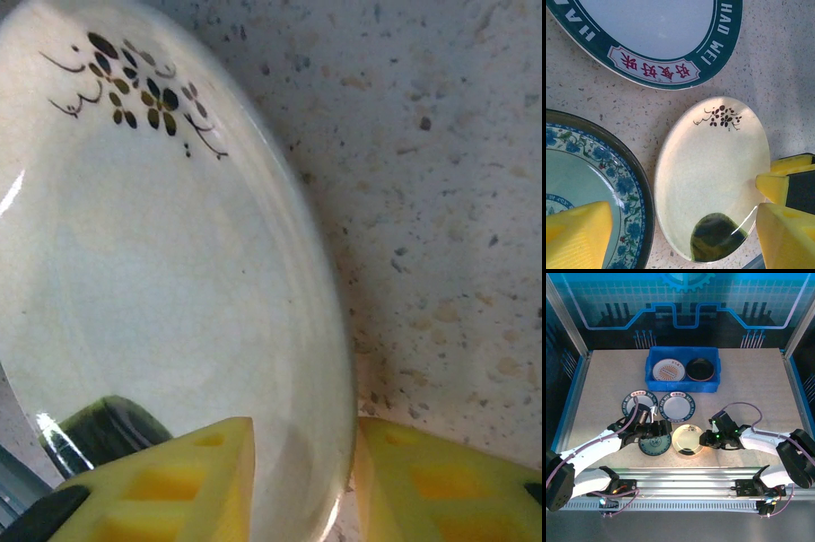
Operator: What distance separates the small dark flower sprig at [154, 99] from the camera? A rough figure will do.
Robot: Around 10 cm.
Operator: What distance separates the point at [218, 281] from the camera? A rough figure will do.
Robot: Around 11 cm.
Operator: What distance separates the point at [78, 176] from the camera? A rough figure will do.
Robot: Around 14 cm.
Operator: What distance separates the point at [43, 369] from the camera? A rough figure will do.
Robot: Around 17 cm.
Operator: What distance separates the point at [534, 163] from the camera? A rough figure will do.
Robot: Around 6 cm.
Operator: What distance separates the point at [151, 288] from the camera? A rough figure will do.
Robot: Around 13 cm.
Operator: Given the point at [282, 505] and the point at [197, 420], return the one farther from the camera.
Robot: The point at [197, 420].
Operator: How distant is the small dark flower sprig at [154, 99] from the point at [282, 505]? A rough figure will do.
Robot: Around 10 cm.
